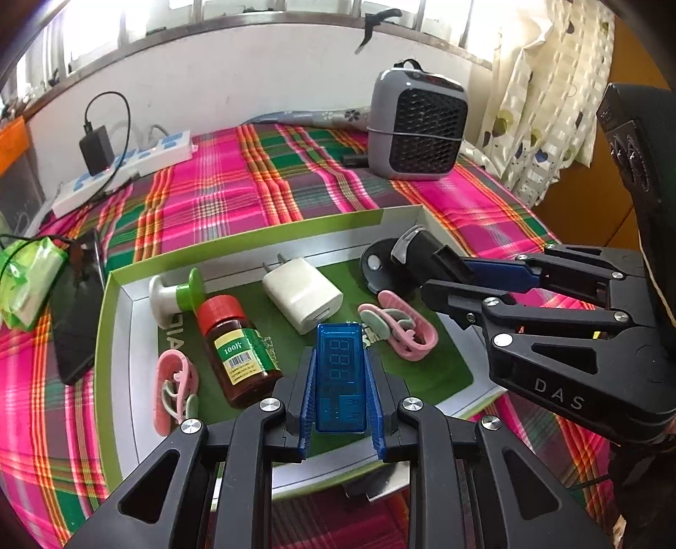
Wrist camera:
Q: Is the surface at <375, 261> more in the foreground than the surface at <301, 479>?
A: No
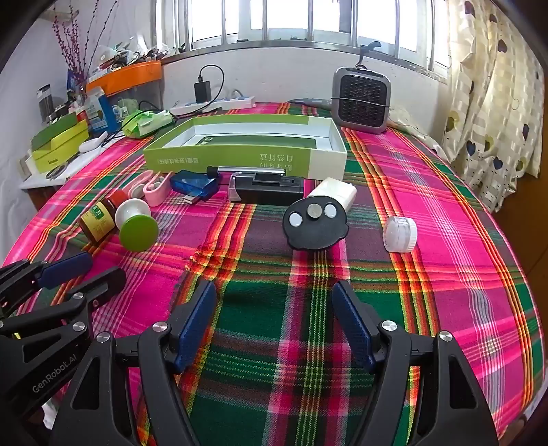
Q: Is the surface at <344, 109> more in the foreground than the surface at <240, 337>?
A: No
